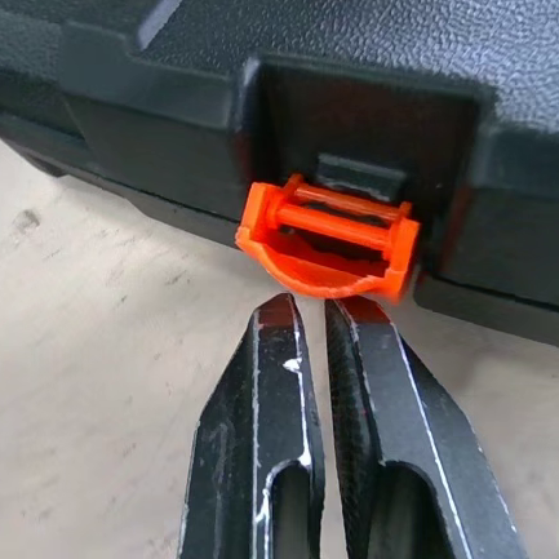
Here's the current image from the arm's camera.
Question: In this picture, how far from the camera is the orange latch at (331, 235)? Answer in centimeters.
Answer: 8.3 centimeters

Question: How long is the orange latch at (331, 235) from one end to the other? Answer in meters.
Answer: 0.028 meters

